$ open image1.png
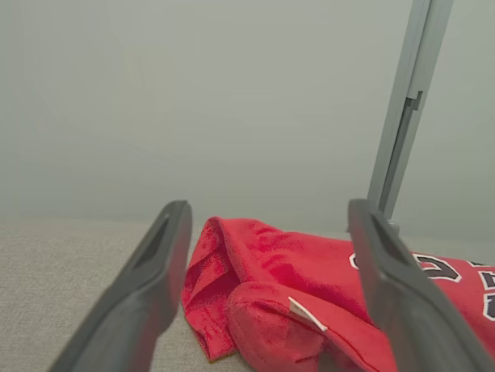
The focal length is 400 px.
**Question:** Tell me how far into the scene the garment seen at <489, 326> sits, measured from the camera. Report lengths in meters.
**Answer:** about 0.256 m

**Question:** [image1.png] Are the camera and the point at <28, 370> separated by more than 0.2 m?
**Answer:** yes

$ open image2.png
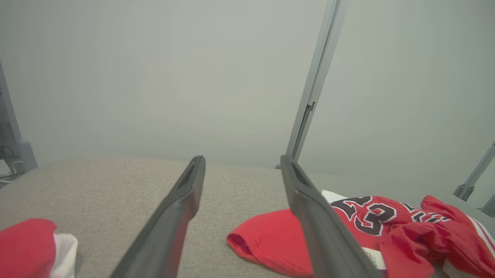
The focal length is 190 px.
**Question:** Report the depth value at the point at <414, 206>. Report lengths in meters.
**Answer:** about 0.400 m

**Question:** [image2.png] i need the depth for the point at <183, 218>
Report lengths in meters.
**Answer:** about 0.074 m

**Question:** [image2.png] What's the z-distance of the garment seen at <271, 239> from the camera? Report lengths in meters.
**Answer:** about 0.227 m

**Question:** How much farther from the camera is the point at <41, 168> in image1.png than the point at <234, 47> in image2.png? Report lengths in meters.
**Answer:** 0.105 m

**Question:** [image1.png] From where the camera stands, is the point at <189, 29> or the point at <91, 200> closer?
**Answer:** the point at <189, 29>

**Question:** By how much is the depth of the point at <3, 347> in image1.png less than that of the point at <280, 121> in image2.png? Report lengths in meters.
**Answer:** 0.440 m

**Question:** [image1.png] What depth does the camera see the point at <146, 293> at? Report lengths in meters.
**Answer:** about 0.078 m

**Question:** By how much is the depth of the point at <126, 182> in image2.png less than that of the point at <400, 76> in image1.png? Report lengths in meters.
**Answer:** 0.332 m

